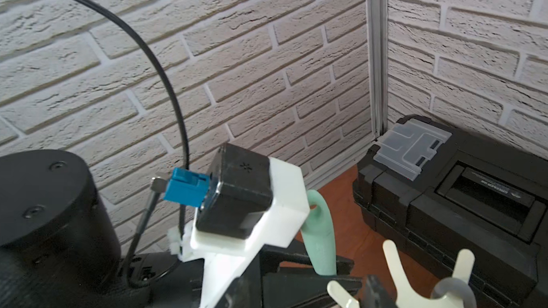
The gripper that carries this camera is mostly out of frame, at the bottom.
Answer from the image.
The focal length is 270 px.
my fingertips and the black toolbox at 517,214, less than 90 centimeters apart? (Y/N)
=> Y.
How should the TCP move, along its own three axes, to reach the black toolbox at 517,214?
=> 28.9 centimeters to the right; 16.4 centimeters down; 22.8 centimeters forward.
